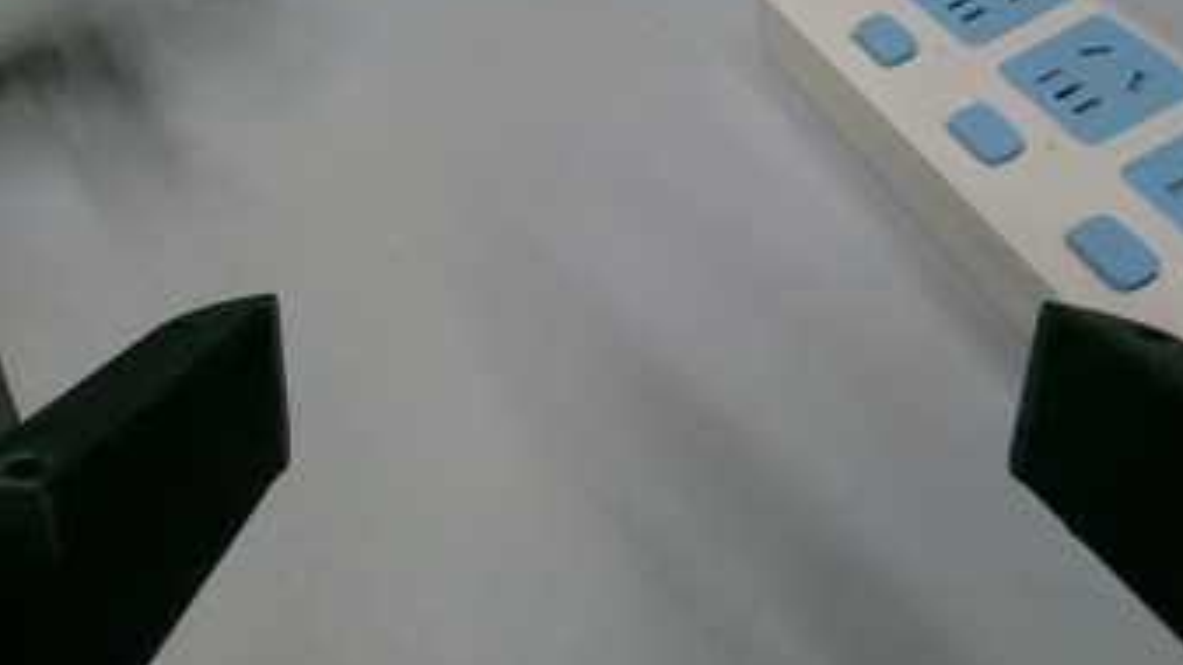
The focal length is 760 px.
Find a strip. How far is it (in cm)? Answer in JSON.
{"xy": [1051, 134], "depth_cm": 19.0}
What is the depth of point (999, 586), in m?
0.168
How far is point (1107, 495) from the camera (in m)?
0.079
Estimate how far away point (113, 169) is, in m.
0.323
